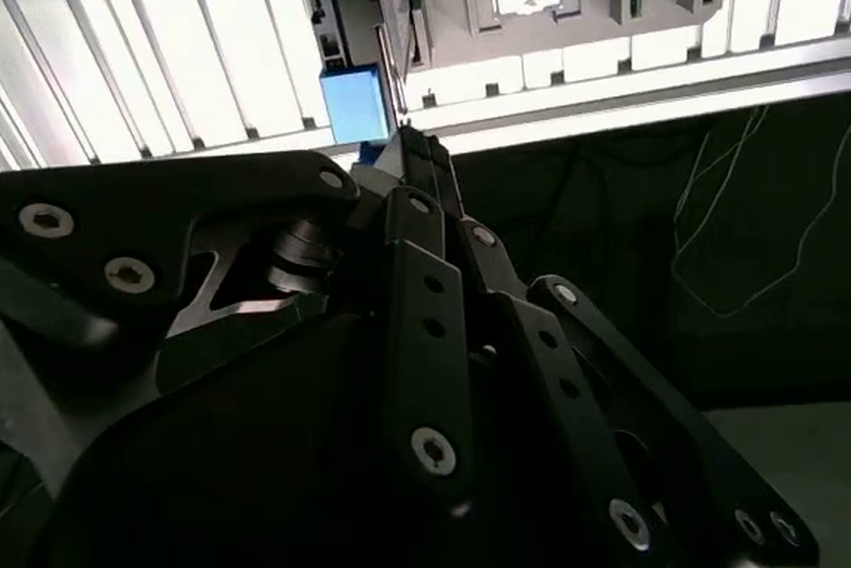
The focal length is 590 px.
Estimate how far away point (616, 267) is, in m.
1.444
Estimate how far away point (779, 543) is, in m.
0.081
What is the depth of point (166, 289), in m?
0.073
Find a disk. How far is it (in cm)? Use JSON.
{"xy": [346, 79], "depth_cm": 20.1}
